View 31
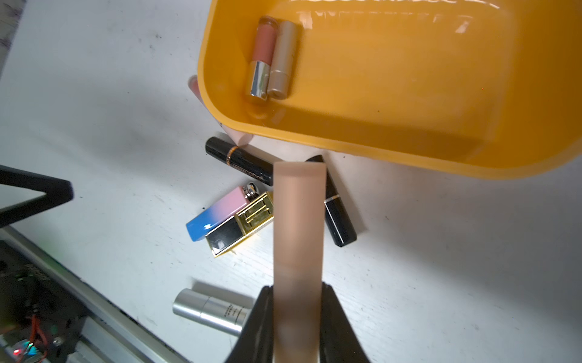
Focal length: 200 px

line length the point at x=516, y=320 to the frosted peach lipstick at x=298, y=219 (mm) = 199
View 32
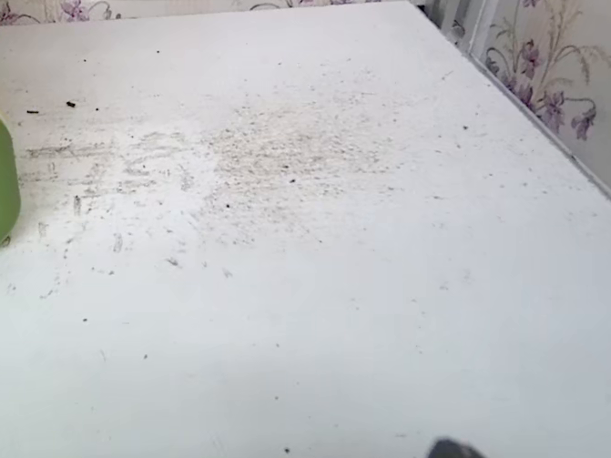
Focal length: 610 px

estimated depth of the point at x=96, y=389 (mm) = 229
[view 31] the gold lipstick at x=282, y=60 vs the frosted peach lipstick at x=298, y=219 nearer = frosted peach lipstick
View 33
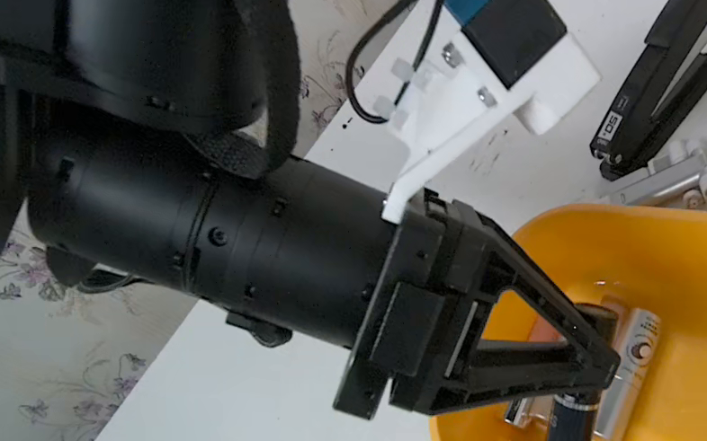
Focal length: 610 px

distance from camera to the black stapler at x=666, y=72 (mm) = 395
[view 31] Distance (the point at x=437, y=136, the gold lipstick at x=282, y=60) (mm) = 149
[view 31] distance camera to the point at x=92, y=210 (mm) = 260
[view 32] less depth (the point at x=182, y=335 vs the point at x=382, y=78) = point at x=182, y=335
